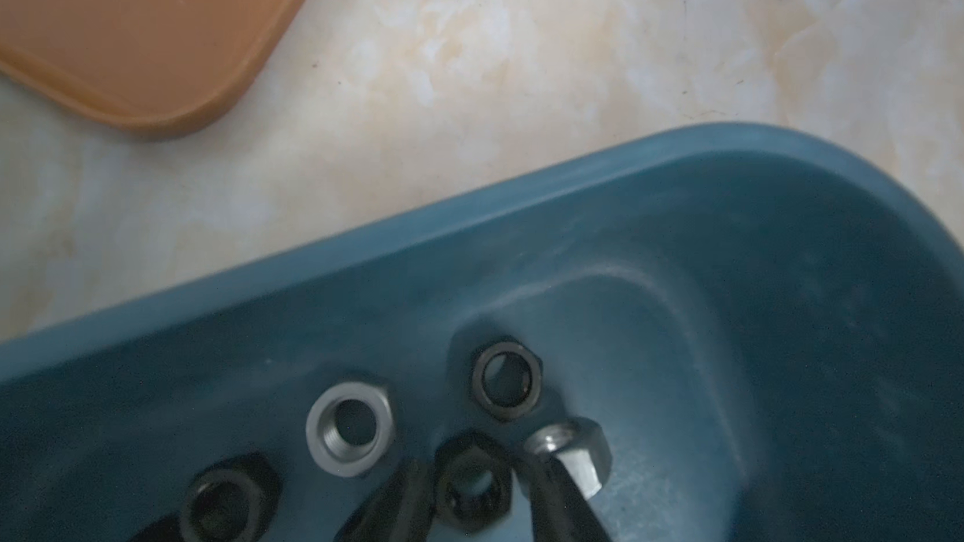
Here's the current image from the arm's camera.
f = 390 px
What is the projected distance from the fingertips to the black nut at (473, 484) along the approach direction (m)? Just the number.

0.005

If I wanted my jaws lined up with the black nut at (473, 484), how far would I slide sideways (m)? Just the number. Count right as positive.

0.002

